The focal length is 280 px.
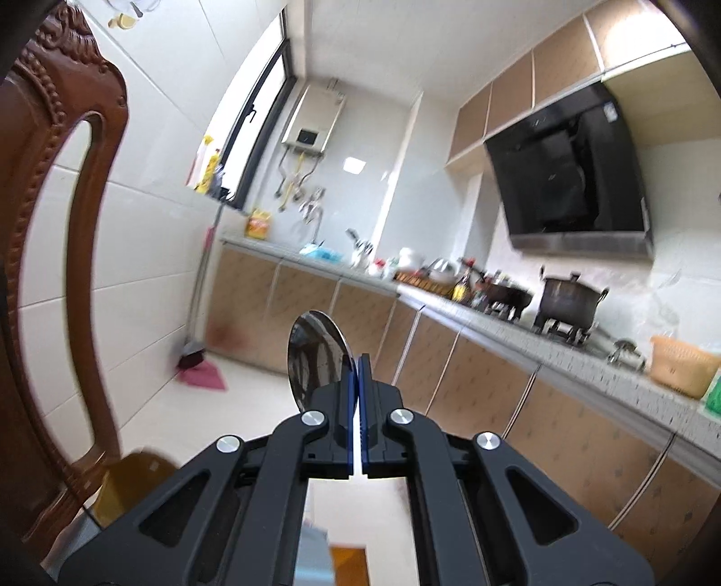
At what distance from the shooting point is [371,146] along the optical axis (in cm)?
199.4

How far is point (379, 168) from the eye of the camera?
2.03 m

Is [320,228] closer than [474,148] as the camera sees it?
No

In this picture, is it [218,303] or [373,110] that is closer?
[218,303]

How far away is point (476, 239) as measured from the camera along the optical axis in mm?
1728

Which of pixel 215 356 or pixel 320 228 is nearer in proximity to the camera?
pixel 215 356

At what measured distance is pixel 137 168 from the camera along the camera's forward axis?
564 millimetres

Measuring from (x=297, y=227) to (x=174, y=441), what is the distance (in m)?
1.66

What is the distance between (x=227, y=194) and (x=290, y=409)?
48.81 inches

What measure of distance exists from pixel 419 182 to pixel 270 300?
4.256 ft

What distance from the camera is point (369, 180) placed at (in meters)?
2.03

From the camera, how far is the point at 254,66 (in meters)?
1.15

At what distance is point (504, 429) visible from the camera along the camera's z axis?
0.57 metres

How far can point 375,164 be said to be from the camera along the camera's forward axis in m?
2.02

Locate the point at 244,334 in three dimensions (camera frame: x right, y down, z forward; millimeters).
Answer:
(-710, 257, 1638)

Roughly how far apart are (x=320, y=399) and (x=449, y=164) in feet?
6.74

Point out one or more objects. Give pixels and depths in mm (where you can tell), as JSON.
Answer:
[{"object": "speckled counter", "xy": [518, 329], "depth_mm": 649}, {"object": "dark window", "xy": [261, 122]}, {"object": "steel spoon", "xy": [316, 356]}]

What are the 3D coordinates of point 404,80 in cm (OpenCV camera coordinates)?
(35.8, -161.7, 162.7)
